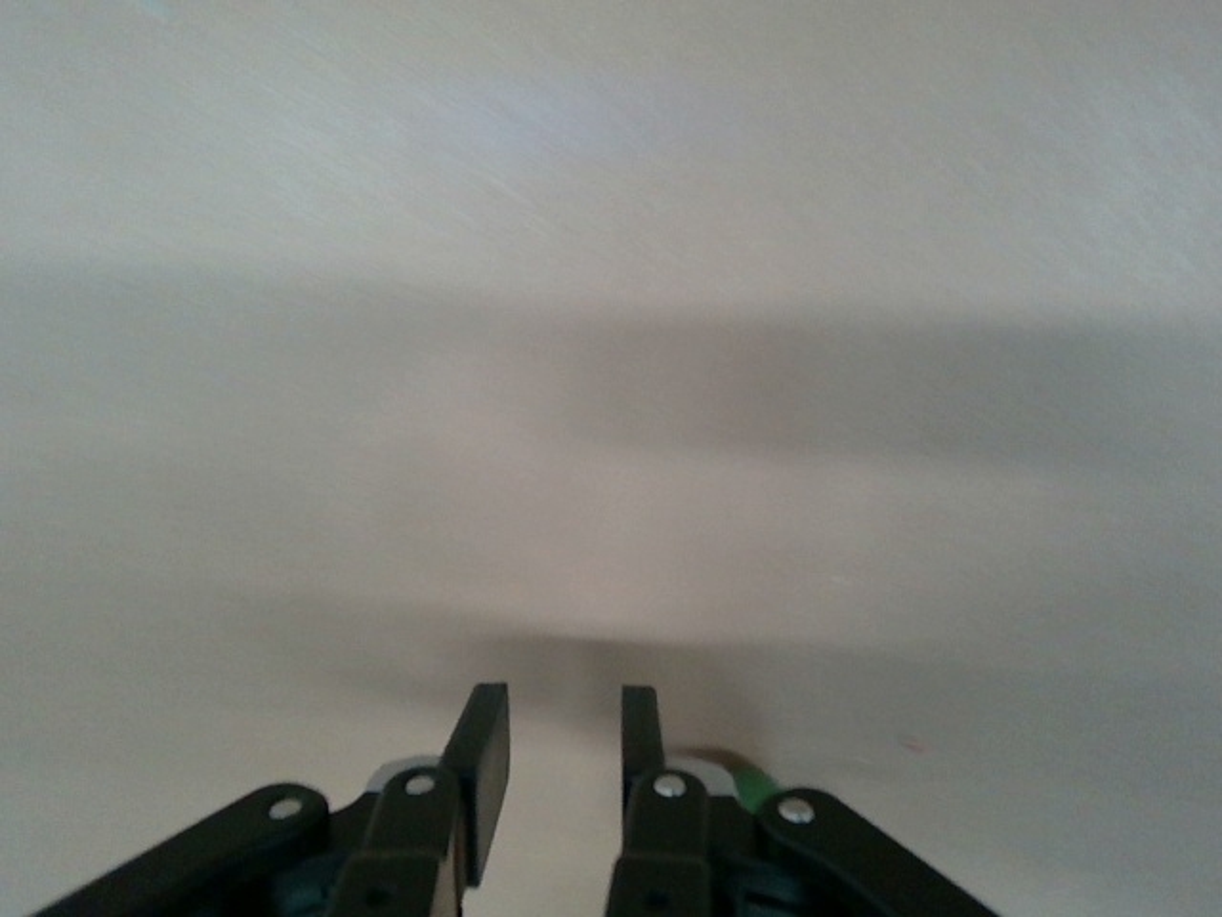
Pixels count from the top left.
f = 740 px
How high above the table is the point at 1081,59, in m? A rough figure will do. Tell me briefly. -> It's 0.00 metres up.
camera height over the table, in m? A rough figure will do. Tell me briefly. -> The camera is at 0.16 metres.
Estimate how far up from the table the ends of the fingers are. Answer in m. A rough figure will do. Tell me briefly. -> The tips are 0.02 metres up.
